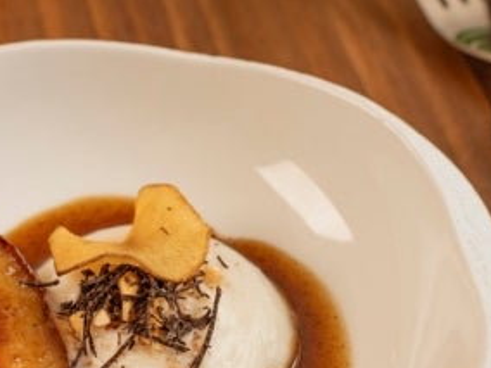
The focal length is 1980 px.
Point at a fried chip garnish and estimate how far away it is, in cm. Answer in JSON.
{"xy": [146, 239], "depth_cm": 52.9}
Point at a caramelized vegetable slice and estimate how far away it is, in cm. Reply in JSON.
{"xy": [2, 346], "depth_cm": 52.0}
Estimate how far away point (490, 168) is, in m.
0.63
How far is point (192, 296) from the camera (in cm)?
53.2
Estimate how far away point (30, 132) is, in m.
0.61
